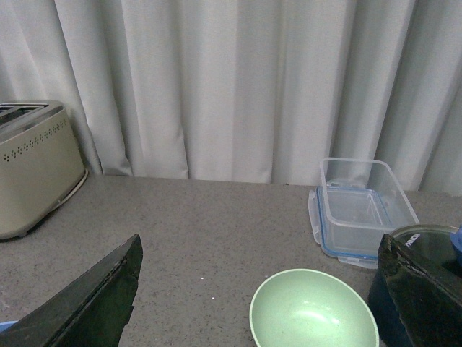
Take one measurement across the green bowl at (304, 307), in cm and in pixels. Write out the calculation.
Physical span ≈ 12.9 cm
Opposite edges: (250, 307), (367, 307)
Apparent span = 367 - 250 = 117 px
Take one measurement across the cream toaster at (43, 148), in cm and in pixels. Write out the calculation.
Physical span ≈ 22.4 cm
Opposite edges: (43, 102), (43, 216)
Apparent span = 216 - 102 = 114 px
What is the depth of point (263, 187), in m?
0.619
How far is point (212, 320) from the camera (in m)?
0.360
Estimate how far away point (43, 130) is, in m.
0.520
